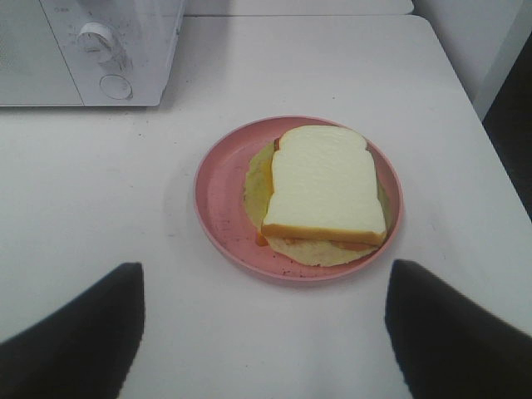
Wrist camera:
The distance from the fingertips to the pink plate at (220,200) is 32.2 centimeters.
The gap between the jaw tips and the sandwich at (324,184) is about 28.3 centimeters.
